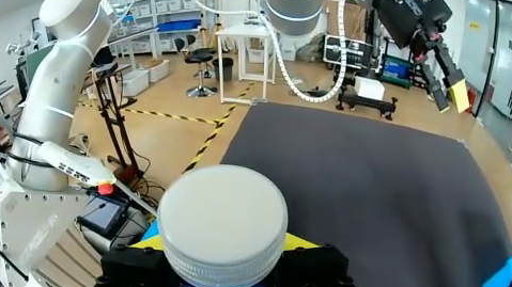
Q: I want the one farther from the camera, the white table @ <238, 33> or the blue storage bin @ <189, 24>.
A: blue storage bin
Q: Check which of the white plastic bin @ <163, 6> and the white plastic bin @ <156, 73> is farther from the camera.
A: white plastic bin @ <163, 6>
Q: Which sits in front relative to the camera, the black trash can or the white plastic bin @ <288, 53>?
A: black trash can
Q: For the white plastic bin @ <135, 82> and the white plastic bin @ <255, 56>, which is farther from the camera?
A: white plastic bin @ <255, 56>
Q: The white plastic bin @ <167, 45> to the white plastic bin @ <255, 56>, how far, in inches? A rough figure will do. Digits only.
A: 72
